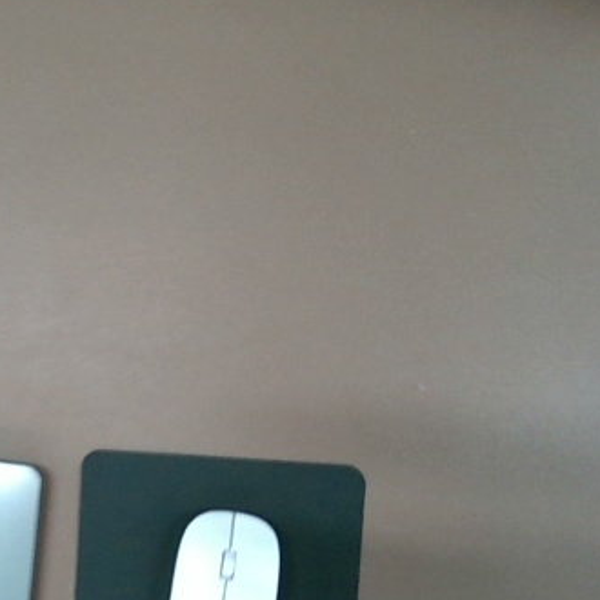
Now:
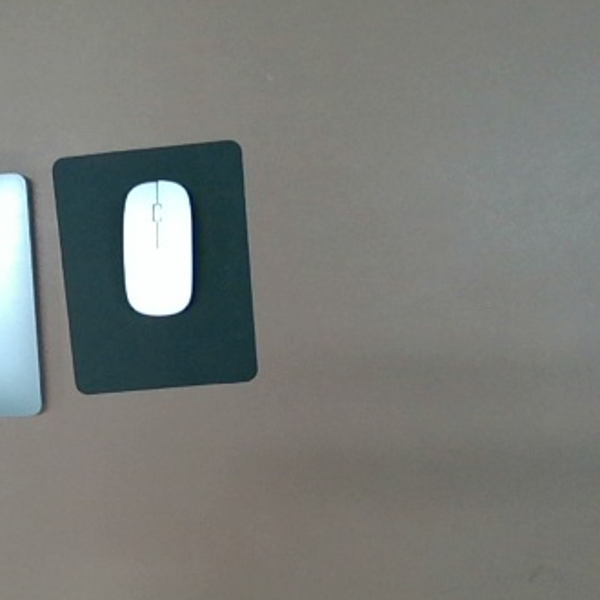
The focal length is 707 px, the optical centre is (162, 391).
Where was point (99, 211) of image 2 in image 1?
[141, 537]
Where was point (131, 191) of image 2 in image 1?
[194, 521]
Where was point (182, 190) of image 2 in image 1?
[270, 533]
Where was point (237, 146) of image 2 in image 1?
[358, 476]
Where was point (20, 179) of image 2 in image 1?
[34, 474]
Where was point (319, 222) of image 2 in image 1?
out of view
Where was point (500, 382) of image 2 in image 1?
out of view
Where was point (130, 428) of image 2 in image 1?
out of view
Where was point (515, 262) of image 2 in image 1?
out of view
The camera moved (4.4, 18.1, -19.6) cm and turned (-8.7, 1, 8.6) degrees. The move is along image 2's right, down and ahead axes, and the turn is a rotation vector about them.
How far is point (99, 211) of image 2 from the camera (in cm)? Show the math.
In image 1: (141, 537)
Lens distortion: small
Without the rotation = (141, 537) rotated by (8.7, -1, -8.6) degrees = (143, 430)
Shift in y = 430 - 211 = 219 px
Pixels from centre = 430 - 391 = 39 px
Depth = (focal length * move down - pixels from centre * move ahead) / shift = (707 * 18.1 - 39 * (-19.6)) / 219 = (12796.7 - (-764.4)) / 219 = 13561.1 / 219 = 61.9 cm
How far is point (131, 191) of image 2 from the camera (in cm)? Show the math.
In image 1: (194, 521)
Lens distortion: small
Without the rotation = (194, 521) rotated by (8.7, -1, -8.6) degrees = (192, 407)
Shift in y = 407 - 191 = 216 px
Pixels from centre = 407 - 391 = 16 px
Depth = (focal length * move down - pixels from centre * move ahead) / shift = (707 * 18.1 - 16 * (-19.6)) / 216 = (12796.7 - (-313.6)) / 216 = 13110.3 / 216 = 60.7 cm
